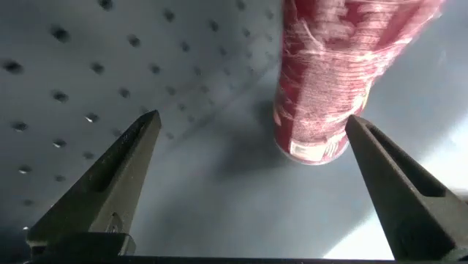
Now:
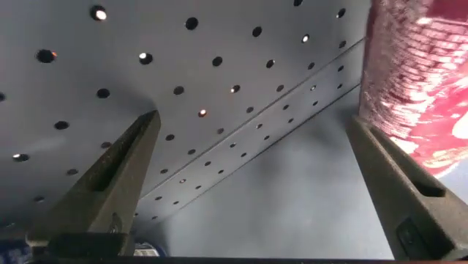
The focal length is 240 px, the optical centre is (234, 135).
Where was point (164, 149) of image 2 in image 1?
[53, 157]
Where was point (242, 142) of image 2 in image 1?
hidden
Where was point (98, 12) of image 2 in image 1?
out of view
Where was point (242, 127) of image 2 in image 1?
hidden
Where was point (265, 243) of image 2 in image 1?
[174, 233]
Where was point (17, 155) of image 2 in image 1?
out of view
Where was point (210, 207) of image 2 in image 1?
hidden
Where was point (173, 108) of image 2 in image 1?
[55, 115]
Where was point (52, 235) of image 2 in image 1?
on the gripper
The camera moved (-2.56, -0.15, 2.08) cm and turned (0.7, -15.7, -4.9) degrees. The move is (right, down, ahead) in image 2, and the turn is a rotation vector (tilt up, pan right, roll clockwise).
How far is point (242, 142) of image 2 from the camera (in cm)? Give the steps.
Same point in image 1: hidden, so can't triangulate
Estimated depth ≈ 19.1 cm
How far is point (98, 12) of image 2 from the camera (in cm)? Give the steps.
Same point in image 1: out of view, so can't triangulate
Estimated depth ≈ 8.4 cm
